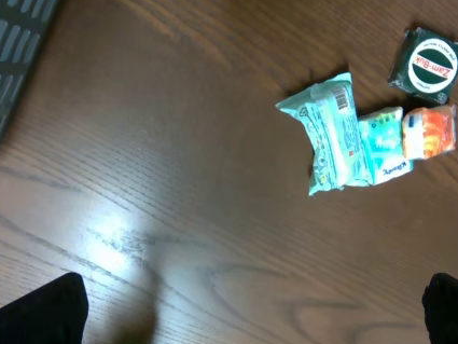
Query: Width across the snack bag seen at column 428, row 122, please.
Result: roughly 5.8 centimeters
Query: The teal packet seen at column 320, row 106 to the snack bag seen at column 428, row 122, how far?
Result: Around 11.4 centimeters, point to point.
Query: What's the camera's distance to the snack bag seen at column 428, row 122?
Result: It's 35.6 centimeters away.
